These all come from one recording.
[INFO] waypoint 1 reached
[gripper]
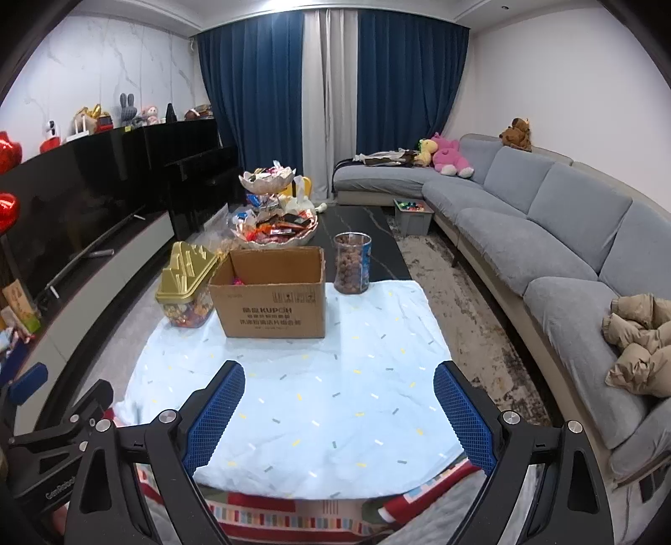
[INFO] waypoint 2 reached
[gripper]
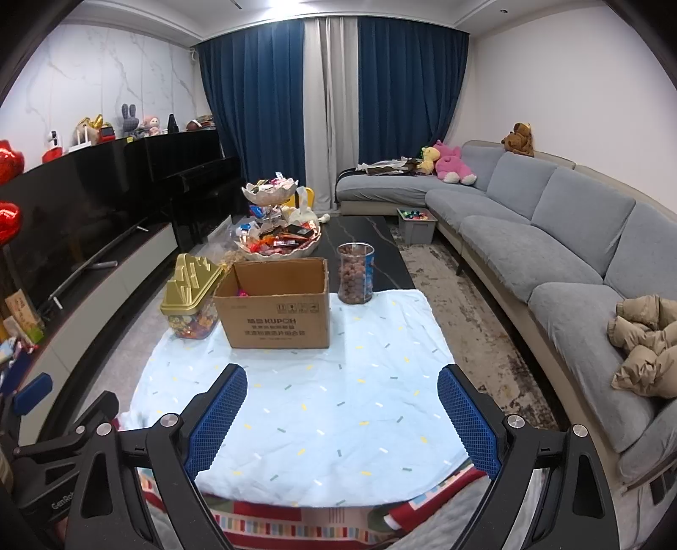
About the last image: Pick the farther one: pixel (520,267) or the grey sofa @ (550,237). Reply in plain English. The grey sofa @ (550,237) is more distant.
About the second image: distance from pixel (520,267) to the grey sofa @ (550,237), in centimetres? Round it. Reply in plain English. Best guess: 61 cm.
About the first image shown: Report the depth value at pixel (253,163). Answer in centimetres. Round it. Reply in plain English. It's roughly 251 cm from the lens.
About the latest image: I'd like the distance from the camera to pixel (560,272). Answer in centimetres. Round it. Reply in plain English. 81 cm.
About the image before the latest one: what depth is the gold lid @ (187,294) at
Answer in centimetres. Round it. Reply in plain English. 53 cm.
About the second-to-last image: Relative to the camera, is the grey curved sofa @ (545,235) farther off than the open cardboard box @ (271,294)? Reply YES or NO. YES
